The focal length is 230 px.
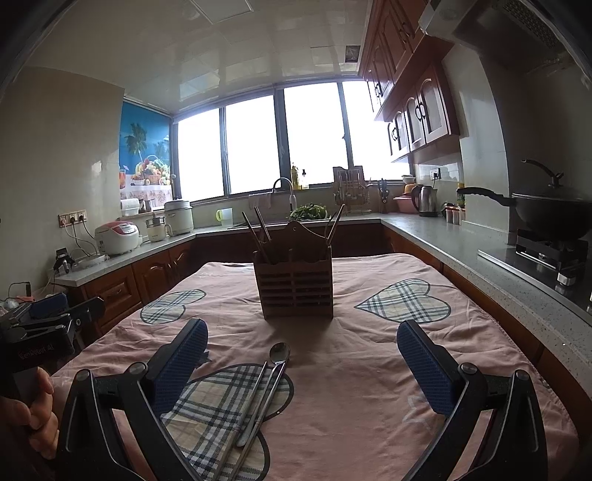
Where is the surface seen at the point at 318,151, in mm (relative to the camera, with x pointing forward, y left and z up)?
(2176, -183, 1052)

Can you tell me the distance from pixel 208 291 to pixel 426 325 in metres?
0.557

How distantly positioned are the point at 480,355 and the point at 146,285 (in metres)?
1.527

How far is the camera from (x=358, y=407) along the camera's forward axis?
0.215m

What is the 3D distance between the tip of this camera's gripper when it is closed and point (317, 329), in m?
0.286

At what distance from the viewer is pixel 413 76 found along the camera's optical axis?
2.967ft

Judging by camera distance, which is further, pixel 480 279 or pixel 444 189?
pixel 444 189

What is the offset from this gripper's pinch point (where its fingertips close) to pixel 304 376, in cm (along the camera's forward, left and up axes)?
(15.1, -0.4, -13.2)

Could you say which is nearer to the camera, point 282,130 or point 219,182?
point 282,130

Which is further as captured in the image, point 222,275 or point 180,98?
point 180,98

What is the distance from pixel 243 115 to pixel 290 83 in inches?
25.62

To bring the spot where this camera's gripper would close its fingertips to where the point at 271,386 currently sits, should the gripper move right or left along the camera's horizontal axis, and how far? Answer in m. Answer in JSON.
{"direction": "left", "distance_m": 0.040}

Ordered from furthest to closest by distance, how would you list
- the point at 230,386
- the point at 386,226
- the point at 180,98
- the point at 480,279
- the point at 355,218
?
the point at 180,98
the point at 355,218
the point at 386,226
the point at 480,279
the point at 230,386

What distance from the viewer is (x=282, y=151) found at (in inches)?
86.93

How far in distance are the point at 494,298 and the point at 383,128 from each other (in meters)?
2.103

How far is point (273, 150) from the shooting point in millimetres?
2235

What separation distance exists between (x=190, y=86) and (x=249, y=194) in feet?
4.609

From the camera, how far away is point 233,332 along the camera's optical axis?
0.404 metres

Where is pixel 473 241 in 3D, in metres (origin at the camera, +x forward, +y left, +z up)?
(0.663, -0.635, 0.047)

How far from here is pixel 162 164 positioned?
2.135 m

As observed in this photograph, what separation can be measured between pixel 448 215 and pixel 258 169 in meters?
1.908

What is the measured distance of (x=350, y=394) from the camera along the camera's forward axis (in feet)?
0.778

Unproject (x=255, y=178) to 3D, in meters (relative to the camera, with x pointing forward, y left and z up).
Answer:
(2.333, 0.489, 0.807)

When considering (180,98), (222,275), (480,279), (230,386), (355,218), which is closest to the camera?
(230,386)

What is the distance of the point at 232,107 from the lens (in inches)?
84.99

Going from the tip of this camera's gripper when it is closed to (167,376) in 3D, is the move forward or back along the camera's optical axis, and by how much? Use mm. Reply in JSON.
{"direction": "back", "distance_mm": 62}

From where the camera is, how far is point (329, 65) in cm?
165.5
